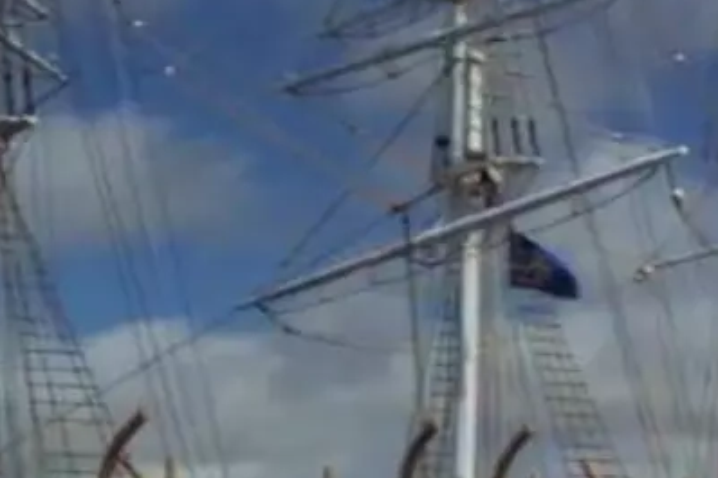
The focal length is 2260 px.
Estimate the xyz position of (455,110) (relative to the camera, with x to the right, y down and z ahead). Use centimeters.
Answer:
(264, -351, 6210)

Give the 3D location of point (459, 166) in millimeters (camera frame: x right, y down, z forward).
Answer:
(2690, -1942, 61041)

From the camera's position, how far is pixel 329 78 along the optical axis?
6345 centimetres

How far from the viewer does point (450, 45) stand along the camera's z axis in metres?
61.7

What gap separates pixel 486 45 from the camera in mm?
62537

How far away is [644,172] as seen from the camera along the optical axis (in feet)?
199

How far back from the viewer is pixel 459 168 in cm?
6104

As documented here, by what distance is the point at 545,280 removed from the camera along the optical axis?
197ft

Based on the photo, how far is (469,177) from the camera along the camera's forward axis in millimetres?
61330

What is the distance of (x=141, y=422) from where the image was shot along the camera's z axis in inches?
1672

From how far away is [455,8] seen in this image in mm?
62176
